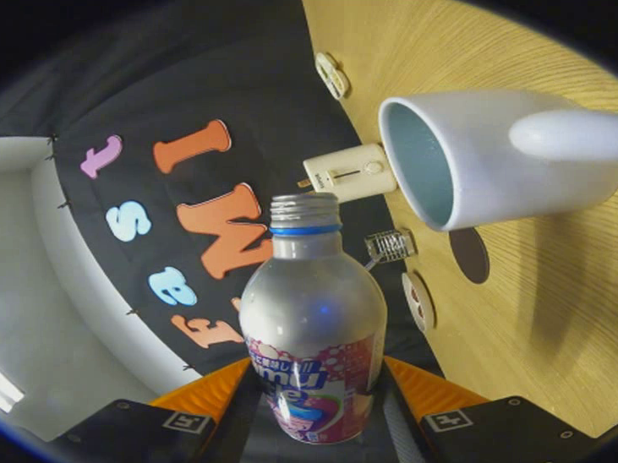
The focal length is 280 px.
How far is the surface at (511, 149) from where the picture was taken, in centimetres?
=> Around 8 centimetres.
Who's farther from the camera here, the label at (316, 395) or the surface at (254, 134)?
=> The surface at (254, 134) is further away.
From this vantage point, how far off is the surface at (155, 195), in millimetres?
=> Roughly 895 millimetres from the viewpoint.
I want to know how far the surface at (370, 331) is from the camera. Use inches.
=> 4 inches from the camera.
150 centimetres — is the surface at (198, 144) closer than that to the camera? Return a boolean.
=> true
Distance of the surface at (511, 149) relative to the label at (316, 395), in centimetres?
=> They're about 14 centimetres apart.
